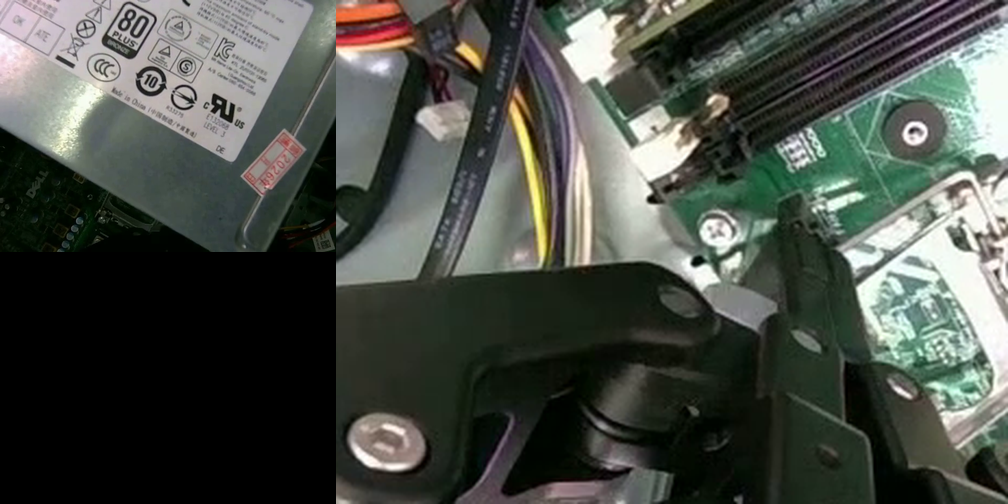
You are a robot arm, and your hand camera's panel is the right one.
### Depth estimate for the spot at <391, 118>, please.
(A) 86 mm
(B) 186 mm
B

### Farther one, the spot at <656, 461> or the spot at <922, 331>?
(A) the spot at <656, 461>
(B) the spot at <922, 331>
B

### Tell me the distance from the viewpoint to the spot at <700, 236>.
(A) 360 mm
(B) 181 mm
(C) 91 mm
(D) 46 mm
B

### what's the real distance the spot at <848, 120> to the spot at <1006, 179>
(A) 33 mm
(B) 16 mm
A

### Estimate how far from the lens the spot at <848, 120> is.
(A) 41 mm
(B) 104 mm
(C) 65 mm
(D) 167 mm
D

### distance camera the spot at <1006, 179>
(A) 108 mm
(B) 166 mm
B

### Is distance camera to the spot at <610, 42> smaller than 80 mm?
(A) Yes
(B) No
B

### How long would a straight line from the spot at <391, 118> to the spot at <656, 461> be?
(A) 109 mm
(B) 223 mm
A

